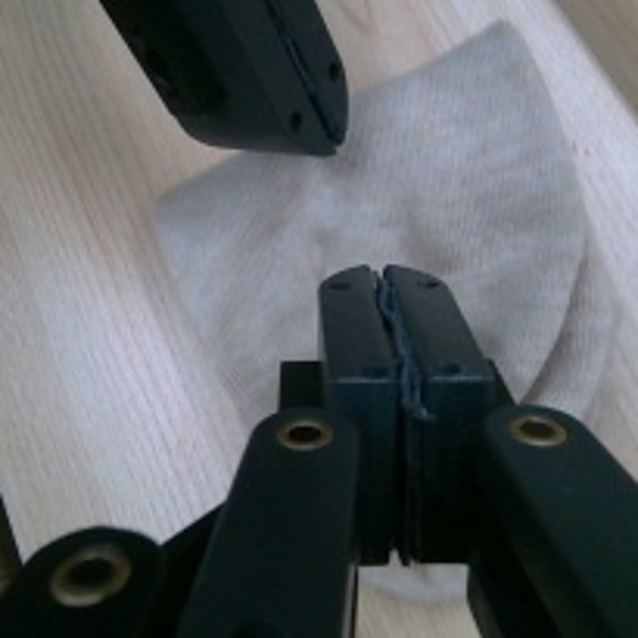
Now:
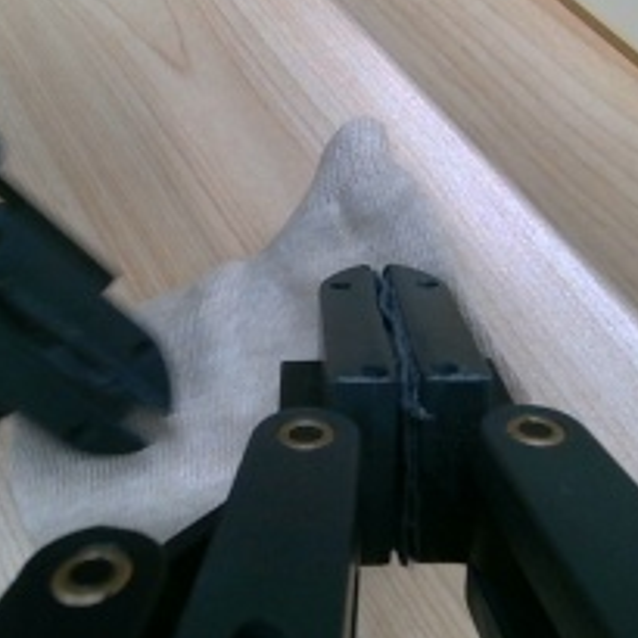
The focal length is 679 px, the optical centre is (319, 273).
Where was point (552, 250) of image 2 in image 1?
out of view
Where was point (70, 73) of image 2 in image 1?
hidden
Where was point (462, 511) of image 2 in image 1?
on the gripper
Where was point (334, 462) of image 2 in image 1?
on the gripper
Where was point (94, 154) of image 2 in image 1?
hidden
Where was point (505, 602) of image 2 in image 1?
on the gripper
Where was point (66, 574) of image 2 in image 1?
on the gripper
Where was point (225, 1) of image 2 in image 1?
out of view
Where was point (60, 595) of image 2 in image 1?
on the gripper
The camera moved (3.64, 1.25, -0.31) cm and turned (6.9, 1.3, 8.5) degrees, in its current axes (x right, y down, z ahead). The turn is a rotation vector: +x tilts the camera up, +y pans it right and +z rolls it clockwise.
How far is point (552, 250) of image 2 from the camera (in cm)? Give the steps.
Same point in image 1: out of view, so can't triangulate
Depth ~ 14.8 cm
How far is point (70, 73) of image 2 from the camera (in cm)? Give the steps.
Same point in image 1: hidden, so can't triangulate
Depth ~ 18.7 cm
